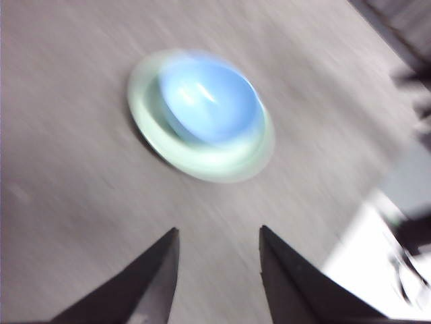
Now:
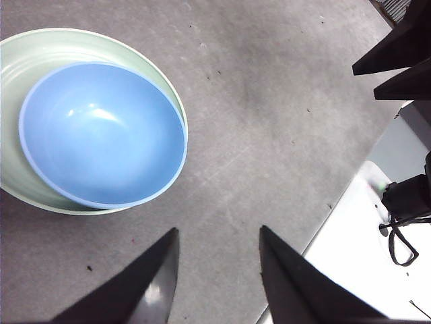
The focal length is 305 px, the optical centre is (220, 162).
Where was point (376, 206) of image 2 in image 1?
[387, 238]
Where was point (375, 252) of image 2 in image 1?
[383, 284]
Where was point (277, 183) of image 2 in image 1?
[284, 213]
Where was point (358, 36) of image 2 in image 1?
[369, 67]
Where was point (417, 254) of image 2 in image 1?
[427, 286]
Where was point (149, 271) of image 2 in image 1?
on the gripper
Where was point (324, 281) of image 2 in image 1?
on the gripper
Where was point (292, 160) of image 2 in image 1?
[300, 191]
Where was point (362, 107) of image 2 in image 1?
[372, 138]
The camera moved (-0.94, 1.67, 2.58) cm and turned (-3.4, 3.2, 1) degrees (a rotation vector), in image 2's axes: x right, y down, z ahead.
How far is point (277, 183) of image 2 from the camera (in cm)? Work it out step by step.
In image 1: (284, 213)
Lens distortion: small
Without the rotation = (284, 213) rotated by (3.4, -3.2, -1) degrees = (267, 193)
Disparity in x = 267 - 277 = -10 px
Pixels from centre = 267 - 220 = 47 px
Depth = (focal length × move right - pixels from centre × move ahead) / disparity = (305 × (-0.94) - 47 × 2.58) / (-10) = (-286.7 - 121.26) / (-10) = -407.96 / (-10) = 40.8 cm
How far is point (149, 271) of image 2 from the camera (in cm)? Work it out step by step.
In image 1: it moves with the camera, so can't triangulate
Depth ≈ 8.8 cm
